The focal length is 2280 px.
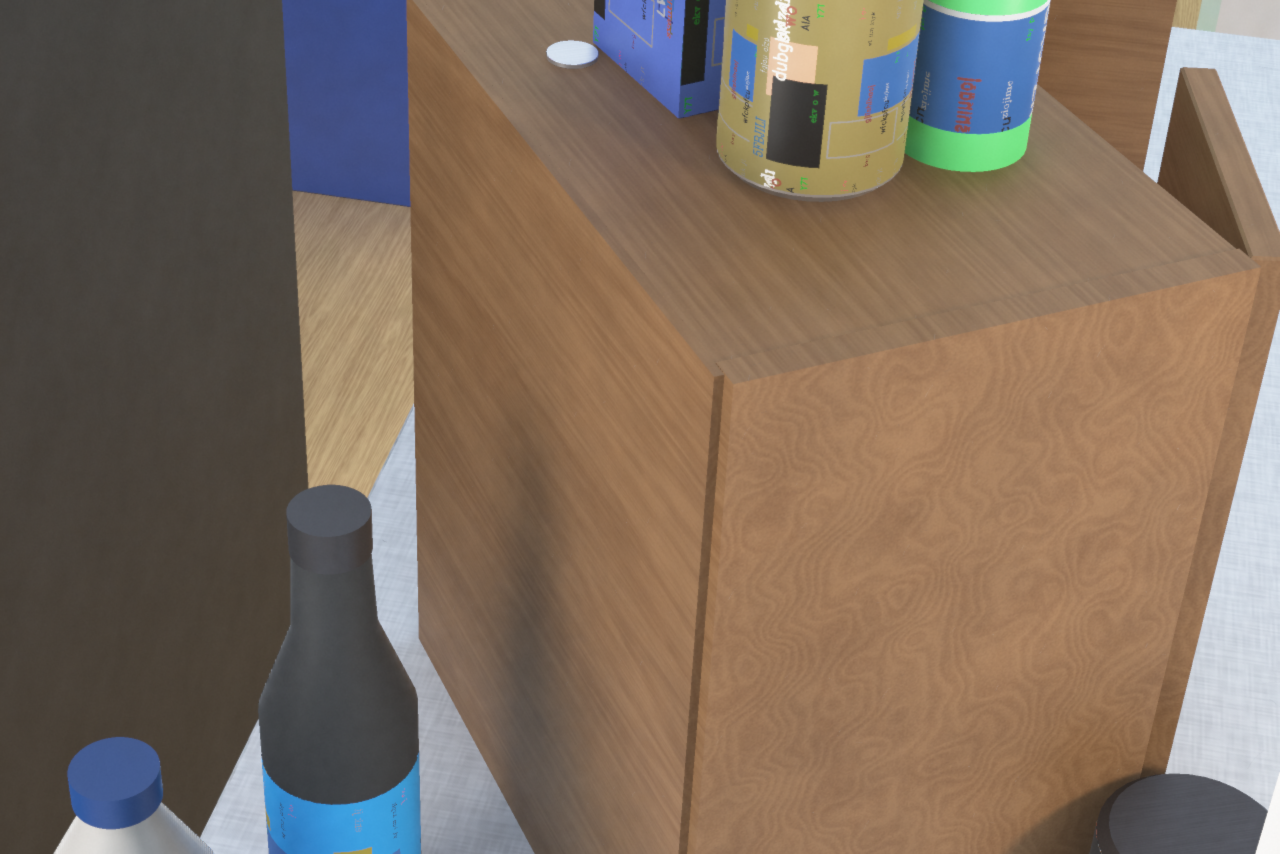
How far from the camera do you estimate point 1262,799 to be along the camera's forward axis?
1035mm

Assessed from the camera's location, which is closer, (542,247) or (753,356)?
(753,356)

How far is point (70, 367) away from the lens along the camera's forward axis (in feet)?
4.967

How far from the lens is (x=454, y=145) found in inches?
34.83

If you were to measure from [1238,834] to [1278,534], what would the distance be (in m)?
0.362

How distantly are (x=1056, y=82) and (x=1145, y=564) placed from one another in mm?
269

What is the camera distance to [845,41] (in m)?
0.742

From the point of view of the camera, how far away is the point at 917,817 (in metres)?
0.851

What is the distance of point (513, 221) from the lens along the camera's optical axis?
83.8 cm

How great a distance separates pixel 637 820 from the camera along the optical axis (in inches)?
33.45

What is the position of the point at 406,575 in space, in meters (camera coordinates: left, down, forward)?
(0.117, 0.074, 1.138)

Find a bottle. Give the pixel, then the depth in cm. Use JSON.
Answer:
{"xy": [338, 697], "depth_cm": 83.0}

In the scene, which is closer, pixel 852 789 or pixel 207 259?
pixel 852 789

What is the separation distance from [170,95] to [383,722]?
88.6cm

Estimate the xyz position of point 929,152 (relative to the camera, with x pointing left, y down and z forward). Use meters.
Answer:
(-0.102, -0.097, 0.803)

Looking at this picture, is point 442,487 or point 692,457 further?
point 442,487

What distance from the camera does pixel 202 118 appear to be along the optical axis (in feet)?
5.553

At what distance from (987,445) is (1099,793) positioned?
0.206 meters
